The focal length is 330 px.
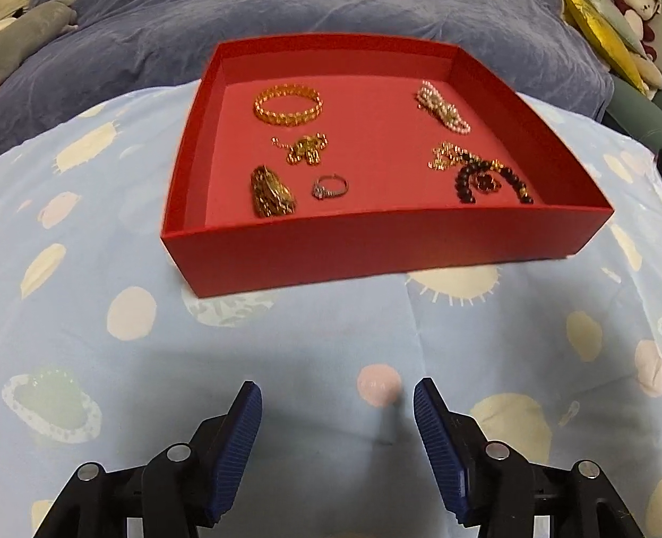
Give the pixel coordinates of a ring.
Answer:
(331, 187)

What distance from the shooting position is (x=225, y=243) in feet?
0.40

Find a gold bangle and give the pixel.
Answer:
(287,104)

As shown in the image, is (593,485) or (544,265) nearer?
(593,485)

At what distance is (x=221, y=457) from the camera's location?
0.07m

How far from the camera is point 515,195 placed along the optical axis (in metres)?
0.21

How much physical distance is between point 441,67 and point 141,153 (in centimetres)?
29.9

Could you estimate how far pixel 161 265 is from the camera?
161mm

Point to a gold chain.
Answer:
(305,148)

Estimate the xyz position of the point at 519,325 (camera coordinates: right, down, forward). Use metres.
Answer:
(0.102, 0.028, 0.156)

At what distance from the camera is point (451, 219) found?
13.4cm

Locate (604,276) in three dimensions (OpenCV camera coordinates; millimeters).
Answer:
(203, -1, 183)

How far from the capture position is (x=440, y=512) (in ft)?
0.34

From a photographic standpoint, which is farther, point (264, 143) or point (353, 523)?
point (264, 143)

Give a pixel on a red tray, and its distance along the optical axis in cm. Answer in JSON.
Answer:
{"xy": [380, 263], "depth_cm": 15.6}

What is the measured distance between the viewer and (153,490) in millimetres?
54

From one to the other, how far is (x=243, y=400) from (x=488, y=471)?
7.6 centimetres

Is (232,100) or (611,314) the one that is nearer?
(611,314)

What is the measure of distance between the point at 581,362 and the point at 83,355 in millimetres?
273

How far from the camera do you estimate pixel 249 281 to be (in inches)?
5.83

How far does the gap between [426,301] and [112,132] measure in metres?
0.29
